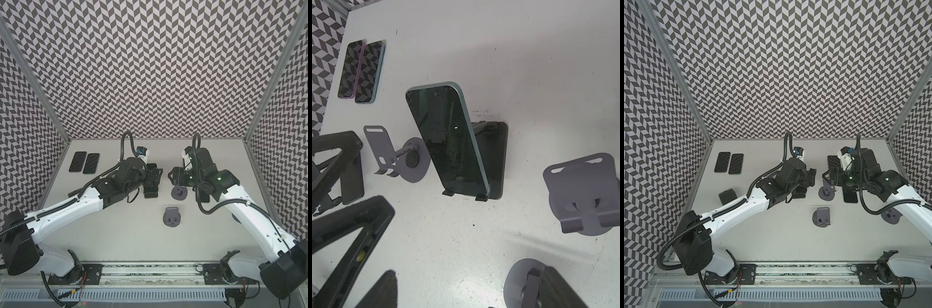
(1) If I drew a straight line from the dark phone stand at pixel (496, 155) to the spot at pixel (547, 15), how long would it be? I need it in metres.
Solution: 0.223
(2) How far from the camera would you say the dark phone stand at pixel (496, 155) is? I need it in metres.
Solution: 0.348
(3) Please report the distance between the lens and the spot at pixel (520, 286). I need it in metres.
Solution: 0.305
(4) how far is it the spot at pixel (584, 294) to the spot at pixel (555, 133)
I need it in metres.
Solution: 0.192
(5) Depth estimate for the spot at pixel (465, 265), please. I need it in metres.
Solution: 0.347
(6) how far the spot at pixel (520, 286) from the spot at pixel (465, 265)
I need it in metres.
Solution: 0.087
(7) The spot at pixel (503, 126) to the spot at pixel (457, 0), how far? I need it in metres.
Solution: 0.281
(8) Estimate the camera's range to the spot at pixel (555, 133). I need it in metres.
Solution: 0.319
